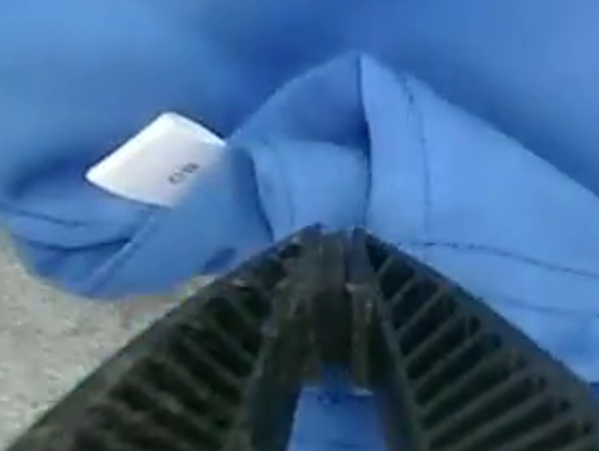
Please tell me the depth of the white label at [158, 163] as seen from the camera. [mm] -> 168 millimetres.
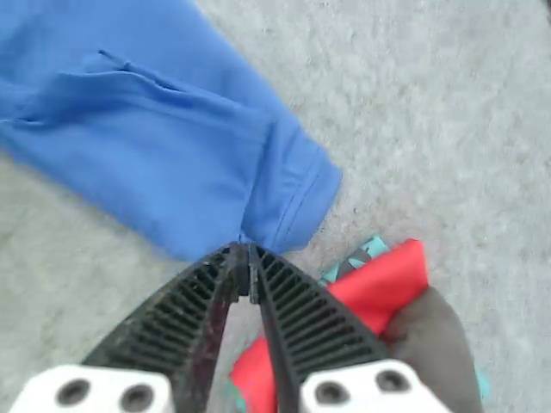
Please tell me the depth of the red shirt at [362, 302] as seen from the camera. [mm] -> 241 millimetres.
